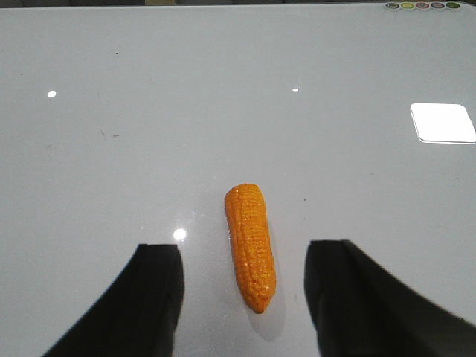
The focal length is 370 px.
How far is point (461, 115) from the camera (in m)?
0.512
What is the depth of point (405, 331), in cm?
7.1
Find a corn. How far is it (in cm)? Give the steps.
Pixel: (245, 206)
Opposite edges: (242, 184), (261, 312)
Apparent size = √((261 − 242)² + (312 − 184)²) = 129 px
Actual size ≈ 13.1 cm
Depth = focal length × actual size / apparent size = 370 × 13.1 / 129 = 37.6 cm
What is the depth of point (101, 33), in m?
0.709
